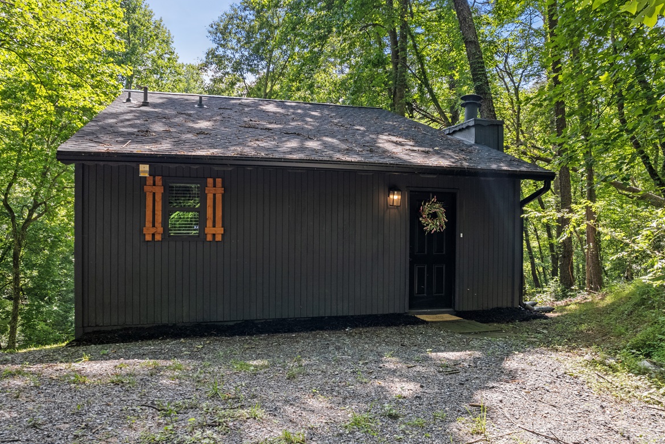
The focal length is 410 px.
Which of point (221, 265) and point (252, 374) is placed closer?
point (252, 374)

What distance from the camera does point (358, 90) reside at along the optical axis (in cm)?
1241

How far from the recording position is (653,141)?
17.0 feet

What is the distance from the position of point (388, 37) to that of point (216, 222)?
10750 mm

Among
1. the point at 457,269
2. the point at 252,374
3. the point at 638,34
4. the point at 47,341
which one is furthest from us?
the point at 47,341

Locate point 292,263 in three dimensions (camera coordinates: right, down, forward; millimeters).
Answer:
(-569, 591, 5849)

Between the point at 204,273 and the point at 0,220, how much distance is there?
1066cm

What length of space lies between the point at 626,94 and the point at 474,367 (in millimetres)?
3953

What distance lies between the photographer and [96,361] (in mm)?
3952

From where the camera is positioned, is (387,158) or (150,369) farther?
(387,158)

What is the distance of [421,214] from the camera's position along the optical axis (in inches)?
256

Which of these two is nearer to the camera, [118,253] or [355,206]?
[118,253]

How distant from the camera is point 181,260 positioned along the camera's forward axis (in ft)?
17.7

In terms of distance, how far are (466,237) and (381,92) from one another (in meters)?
7.52

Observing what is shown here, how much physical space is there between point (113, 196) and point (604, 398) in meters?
5.58

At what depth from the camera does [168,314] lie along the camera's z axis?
539 cm

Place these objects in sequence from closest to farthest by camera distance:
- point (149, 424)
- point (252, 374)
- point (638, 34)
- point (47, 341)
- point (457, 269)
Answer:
point (149, 424)
point (252, 374)
point (638, 34)
point (457, 269)
point (47, 341)

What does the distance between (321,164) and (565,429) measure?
3.70 m

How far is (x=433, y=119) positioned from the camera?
1362 cm

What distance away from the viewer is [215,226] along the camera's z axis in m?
5.51

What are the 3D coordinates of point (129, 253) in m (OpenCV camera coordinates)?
(-2.59, 0.40, 5.24)

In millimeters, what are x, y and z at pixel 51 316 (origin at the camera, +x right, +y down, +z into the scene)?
(-9215, 3087, 13455)

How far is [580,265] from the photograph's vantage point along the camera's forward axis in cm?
1818
